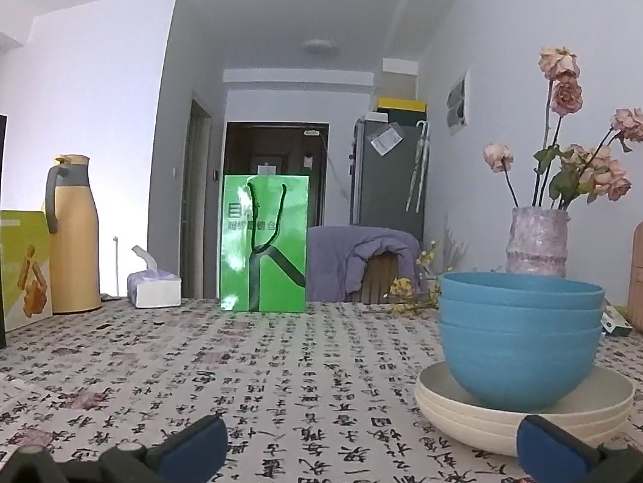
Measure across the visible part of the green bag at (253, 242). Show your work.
Actual span ≈ 18.1 cm
Opposite edges: (221, 242), (306, 244)
Apparent span = √((306 − 221)² + (244 − 242)²) = 85 px
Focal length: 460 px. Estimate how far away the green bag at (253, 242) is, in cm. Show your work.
Depth = focal length × actual span / apparent span = 460 × 18.1 / 85 = 98.0 cm
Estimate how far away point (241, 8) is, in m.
3.124
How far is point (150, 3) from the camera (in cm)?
264.1
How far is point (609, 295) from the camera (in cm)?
124.7
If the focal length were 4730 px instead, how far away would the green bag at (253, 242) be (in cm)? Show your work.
Depth = focal length × actual span / apparent span = 4730 × 18.1 / 85 = 1007.2 cm
